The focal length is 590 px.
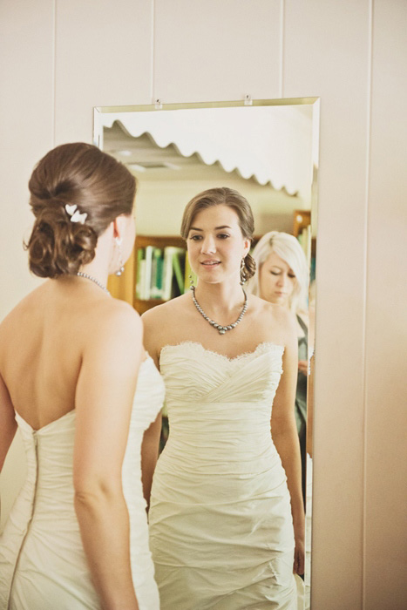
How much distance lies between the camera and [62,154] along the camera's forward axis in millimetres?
1375

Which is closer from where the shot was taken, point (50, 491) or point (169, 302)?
point (50, 491)

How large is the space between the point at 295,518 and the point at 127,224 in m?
1.08

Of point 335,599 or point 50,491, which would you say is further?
point 335,599

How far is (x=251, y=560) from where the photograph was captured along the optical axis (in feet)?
5.89

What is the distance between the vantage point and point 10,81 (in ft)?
6.95

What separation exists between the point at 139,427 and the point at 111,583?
345 mm

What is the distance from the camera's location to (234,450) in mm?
1773

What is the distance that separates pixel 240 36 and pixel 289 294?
89cm

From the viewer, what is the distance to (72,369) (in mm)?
1256

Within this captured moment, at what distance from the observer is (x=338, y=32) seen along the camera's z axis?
192 cm

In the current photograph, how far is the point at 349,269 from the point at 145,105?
895mm

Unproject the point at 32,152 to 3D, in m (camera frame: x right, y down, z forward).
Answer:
(-0.61, -0.55, 2.10)

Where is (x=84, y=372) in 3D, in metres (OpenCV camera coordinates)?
(-0.25, 0.14, 1.22)

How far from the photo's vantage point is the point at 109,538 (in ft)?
4.01

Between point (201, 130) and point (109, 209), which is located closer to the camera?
point (109, 209)

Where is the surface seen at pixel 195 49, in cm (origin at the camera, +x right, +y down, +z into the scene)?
(-3, -88, 201)

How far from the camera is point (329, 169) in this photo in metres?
1.93

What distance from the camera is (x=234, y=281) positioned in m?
1.85

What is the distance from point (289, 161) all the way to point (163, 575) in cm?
136

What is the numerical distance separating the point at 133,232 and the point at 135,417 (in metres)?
0.68
